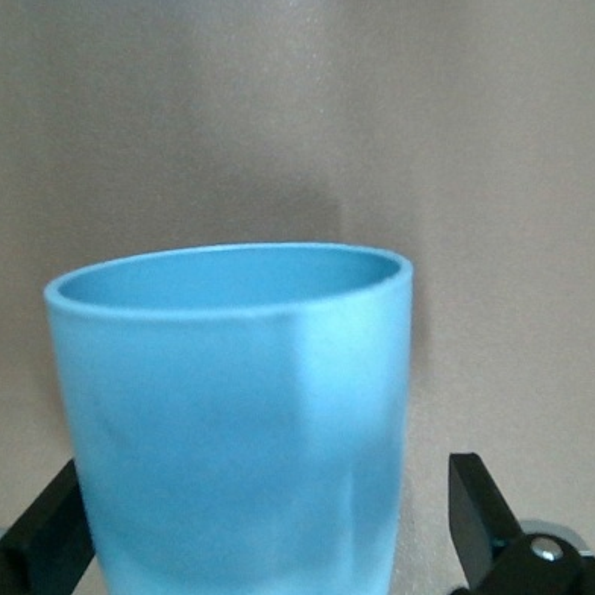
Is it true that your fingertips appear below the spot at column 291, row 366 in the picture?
Yes.

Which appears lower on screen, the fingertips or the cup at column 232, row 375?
The fingertips.

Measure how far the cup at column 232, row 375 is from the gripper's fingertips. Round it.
Approximately 7 cm.

